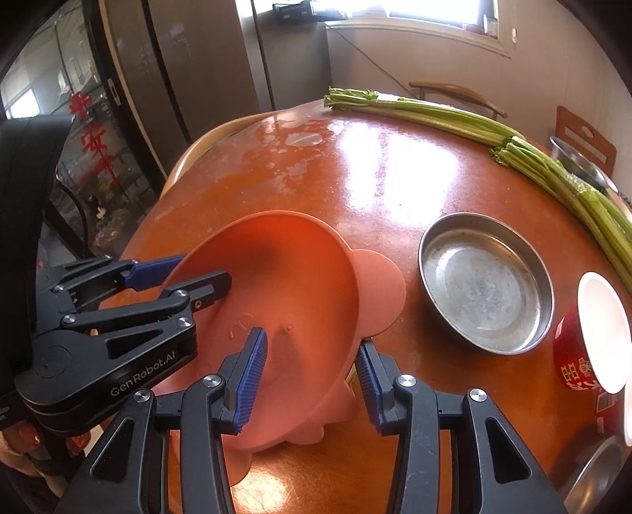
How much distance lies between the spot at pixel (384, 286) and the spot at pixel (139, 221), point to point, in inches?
69.8in

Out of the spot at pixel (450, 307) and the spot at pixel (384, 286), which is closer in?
The spot at pixel (384, 286)

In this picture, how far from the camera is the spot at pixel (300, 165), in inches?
11.8in

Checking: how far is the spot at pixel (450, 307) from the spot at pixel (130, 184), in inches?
72.1in

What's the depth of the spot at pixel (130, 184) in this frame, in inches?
49.1in

